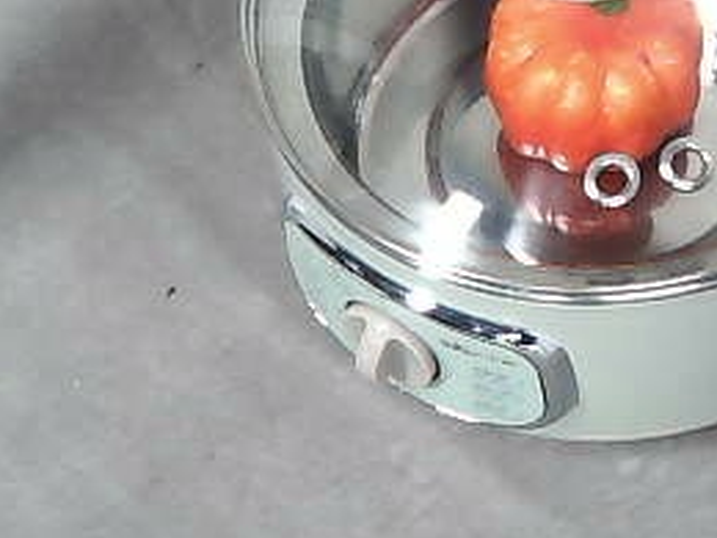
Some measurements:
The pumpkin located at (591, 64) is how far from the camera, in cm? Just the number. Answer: 44.5
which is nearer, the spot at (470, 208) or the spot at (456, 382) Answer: spot at (456, 382)
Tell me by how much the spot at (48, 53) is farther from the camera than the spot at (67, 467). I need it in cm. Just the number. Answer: 11.1
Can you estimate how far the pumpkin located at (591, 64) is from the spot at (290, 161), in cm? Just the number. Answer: 11.3
